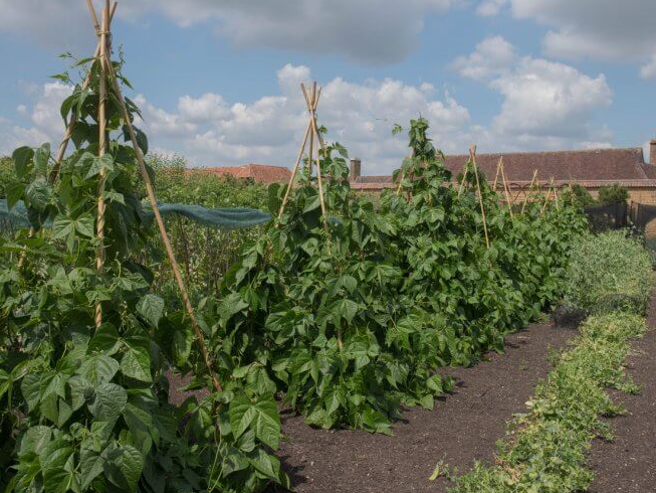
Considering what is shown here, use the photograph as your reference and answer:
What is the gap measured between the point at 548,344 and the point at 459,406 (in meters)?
2.51

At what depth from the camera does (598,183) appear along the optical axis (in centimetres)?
2539

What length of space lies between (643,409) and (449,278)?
5.96 feet

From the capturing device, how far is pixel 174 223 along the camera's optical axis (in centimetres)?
680

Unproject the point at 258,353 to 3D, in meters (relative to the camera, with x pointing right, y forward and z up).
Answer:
(-0.45, 4.11, -0.69)

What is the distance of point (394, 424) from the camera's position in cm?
421

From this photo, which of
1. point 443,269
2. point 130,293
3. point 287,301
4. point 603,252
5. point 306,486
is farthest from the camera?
point 603,252

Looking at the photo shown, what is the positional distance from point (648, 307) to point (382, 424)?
20.9 feet

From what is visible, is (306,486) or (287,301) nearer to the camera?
(306,486)

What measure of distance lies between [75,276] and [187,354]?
0.56 m

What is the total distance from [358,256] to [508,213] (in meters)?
4.57

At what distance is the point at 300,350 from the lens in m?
3.99

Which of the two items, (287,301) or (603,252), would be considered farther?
(603,252)

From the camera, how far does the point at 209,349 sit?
4.11 m

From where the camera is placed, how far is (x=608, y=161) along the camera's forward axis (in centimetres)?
3040

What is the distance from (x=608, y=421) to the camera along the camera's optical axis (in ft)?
14.4

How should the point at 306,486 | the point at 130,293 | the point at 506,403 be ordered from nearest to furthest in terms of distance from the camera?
the point at 130,293 < the point at 306,486 < the point at 506,403

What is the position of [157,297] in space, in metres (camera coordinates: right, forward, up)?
(-0.64, 2.37, -0.19)

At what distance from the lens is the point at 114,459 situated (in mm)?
2134

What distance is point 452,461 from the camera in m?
3.61

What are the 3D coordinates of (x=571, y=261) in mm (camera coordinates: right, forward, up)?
(3424, 9028, -205)

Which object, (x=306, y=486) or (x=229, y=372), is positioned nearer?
(x=306, y=486)

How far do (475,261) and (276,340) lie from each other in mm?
2889
